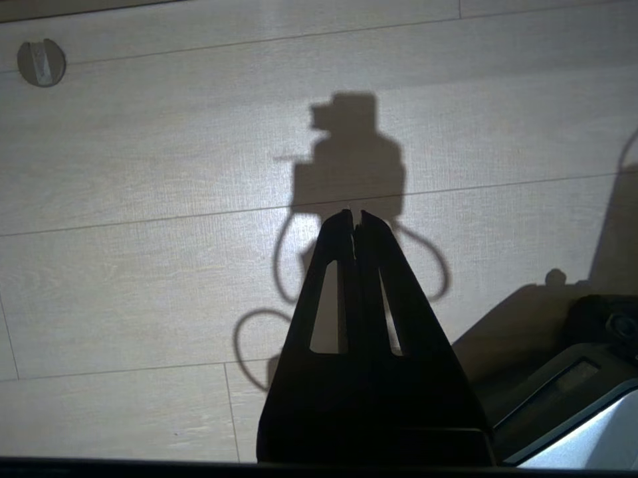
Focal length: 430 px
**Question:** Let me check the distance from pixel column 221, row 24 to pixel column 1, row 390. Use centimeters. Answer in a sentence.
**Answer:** They're about 58.0 centimeters apart.

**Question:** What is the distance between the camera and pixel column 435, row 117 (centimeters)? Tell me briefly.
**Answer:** 52.1 centimeters, roughly.

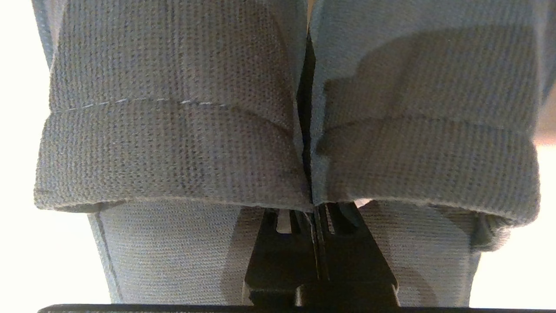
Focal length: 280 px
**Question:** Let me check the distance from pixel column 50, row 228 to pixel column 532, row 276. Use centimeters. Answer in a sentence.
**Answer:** They're about 46.9 centimeters apart.

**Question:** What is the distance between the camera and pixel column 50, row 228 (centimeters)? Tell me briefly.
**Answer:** 28.3 centimeters, roughly.

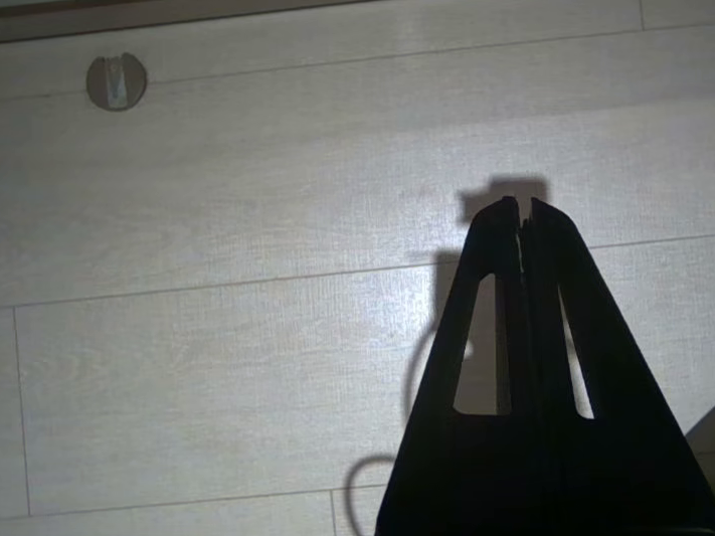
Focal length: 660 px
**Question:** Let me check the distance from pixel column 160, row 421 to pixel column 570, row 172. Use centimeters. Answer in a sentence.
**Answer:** They're about 45.0 centimeters apart.

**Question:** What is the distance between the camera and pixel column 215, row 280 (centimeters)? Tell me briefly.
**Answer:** 64.5 centimeters, roughly.

